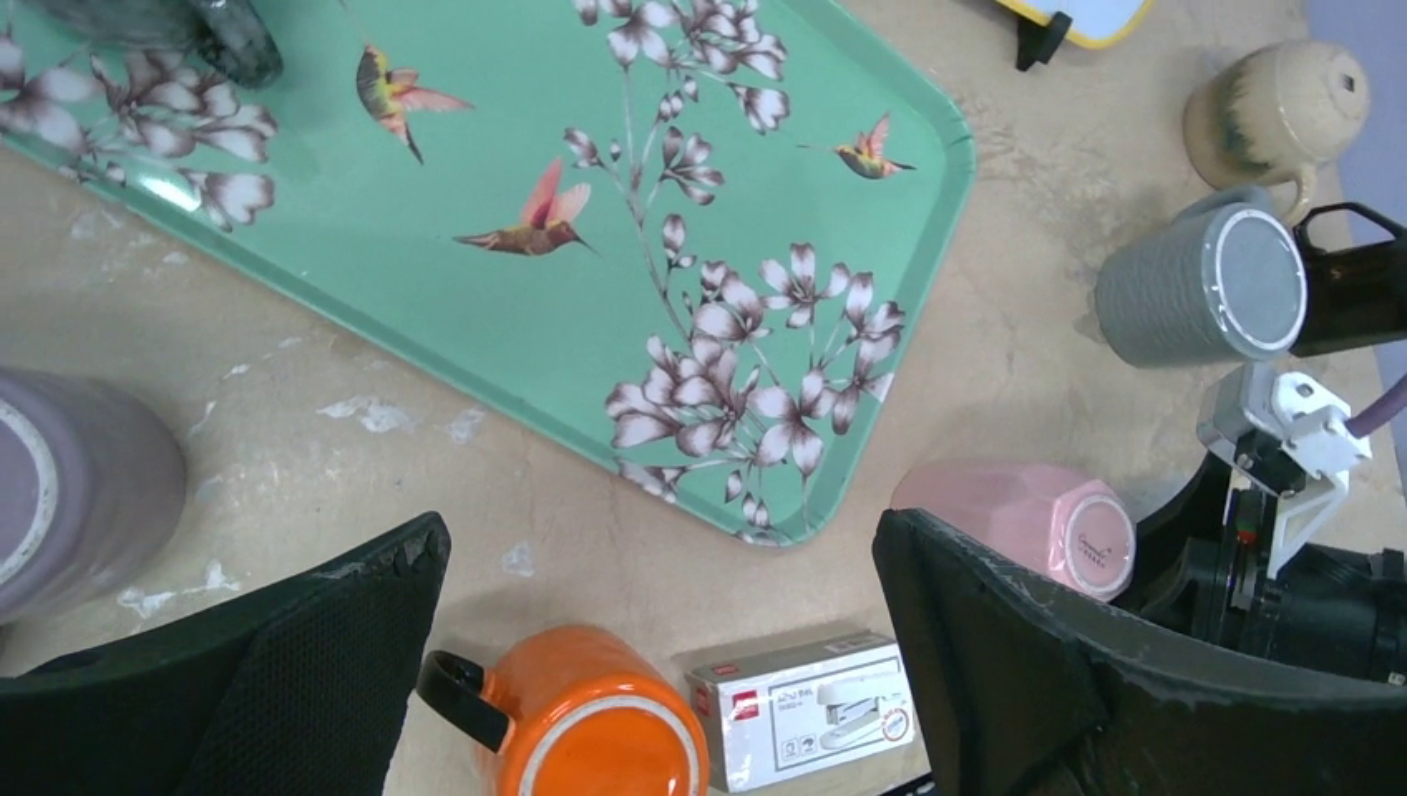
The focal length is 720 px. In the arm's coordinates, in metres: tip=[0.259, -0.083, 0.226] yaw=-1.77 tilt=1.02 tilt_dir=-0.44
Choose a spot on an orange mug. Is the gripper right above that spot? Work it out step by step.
Orange mug: at (583, 728)
Going straight down, the gripper lands at: (530, 514)
Gap right in the picture ≈ 0.011 m
Gap up in the picture ≈ -0.077 m
Picture right, in the arm's axes = (cos(yaw), sin(yaw)) = (cos(-1.77), sin(-1.77)) = (-0.198, -0.980)
Picture up, in the arm's axes = (-sin(yaw), cos(yaw)) = (0.980, -0.198)
Move = gap right × picture right + gap up × picture up = 0.011 × (-0.198, -0.980) + (-0.077) × (0.980, -0.198) = (-0.078, 0.004) m
Goal = tip + move = (0.259, -0.083) + (-0.078, 0.004) = (0.181, -0.079) m
Length of the move = √((-0.078)² + 0.004²) = 0.078 m
Lined up (within 0.02 m)? 0.078 ≥ 0.02, so no
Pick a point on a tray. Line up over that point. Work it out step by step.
Tray: at (666, 302)
Going straight down, the gripper lands at: (530, 514)
Gap right in the picture ≈ 0.063 m
Gap up in the picture ≈ 0.111 m
Picture right, in the arm's axes = (cos(yaw), sin(yaw)) = (cos(-1.77), sin(-1.77)) = (-0.198, -0.980)
Picture up, in the arm's axes = (-sin(yaw), cos(yaw)) = (0.980, -0.198)
Move = gap right × picture right + gap up × picture up = 0.063 × (-0.198, -0.980) + 0.111 × (0.980, -0.198) = (0.096, -0.084) m
Goal = tip + move = (0.259, -0.083) + (0.096, -0.084) = (0.355, -0.167) m
Length of the move = √(0.096² + (-0.084)²) = 0.128 m
Lined up to begin with (within 0.02 m)? 0.128 ≥ 0.02, so no
